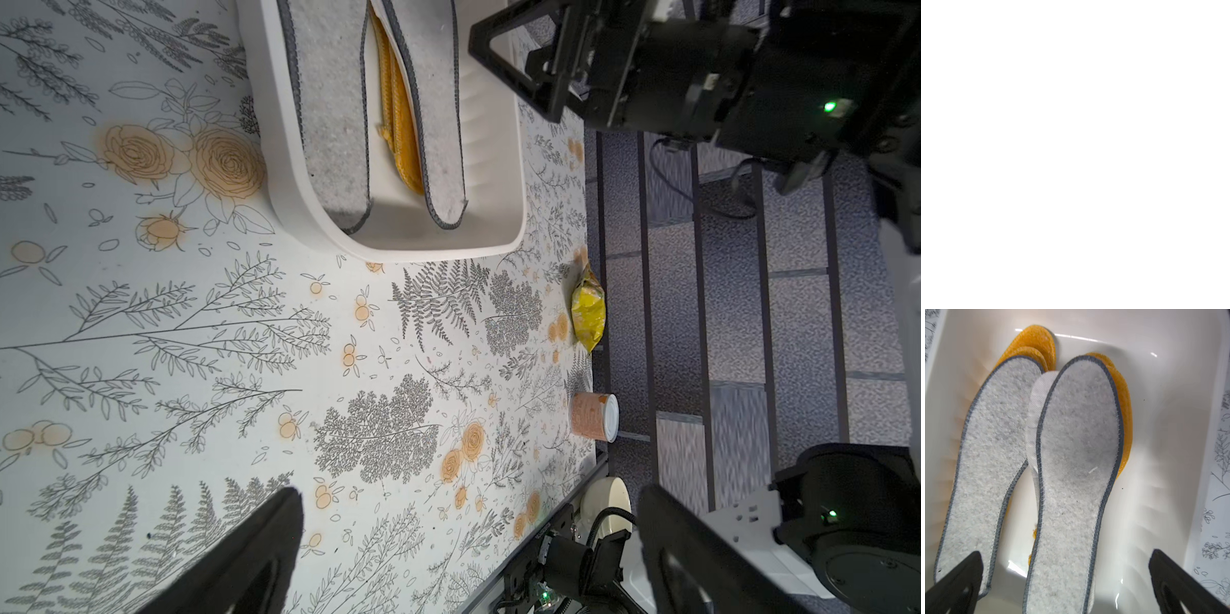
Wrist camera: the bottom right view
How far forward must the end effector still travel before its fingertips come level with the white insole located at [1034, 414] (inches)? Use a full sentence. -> Ignoring sideways offset, the white insole located at [1034, 414] is ahead of the fingertips along the tool axis by 5 in.
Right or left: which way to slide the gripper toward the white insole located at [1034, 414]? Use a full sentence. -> Relative to my fingers, the white insole located at [1034, 414] is on my left.
